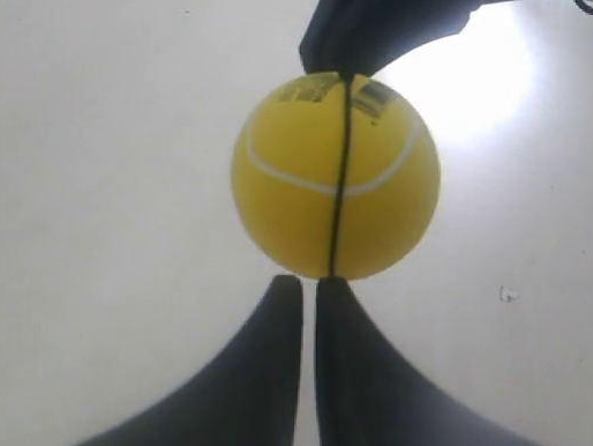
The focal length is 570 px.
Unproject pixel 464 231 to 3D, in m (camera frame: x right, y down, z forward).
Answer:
(0.102, 0.005, 0.342)

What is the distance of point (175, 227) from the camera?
336 millimetres

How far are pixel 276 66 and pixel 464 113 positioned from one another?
0.161 metres

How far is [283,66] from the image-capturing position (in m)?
0.476

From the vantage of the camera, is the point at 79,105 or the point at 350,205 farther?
the point at 79,105

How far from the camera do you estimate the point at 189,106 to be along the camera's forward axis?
1.403 ft

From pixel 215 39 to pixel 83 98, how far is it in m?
0.136

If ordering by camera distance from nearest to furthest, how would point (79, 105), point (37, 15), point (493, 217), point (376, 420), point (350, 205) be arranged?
1. point (376, 420)
2. point (350, 205)
3. point (493, 217)
4. point (79, 105)
5. point (37, 15)

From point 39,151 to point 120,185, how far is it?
66mm

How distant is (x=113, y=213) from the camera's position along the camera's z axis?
343mm

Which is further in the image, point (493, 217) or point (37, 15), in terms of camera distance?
point (37, 15)

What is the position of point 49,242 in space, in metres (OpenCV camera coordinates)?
(-0.137, 0.010, 0.324)

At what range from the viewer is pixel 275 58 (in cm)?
48.7

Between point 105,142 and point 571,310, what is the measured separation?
0.307 m

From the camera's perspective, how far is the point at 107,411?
0.838 feet

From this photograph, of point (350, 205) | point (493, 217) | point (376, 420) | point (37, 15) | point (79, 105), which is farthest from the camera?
point (37, 15)

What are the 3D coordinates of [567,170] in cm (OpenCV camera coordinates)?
(18.7, -3.6, 38.7)

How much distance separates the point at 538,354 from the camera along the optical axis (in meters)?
0.282

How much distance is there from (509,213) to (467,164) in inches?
2.00

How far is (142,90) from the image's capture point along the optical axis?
0.441 m

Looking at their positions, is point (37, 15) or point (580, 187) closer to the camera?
point (580, 187)

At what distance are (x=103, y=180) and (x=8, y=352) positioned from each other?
0.124 metres

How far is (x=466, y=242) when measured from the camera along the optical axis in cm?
33.5
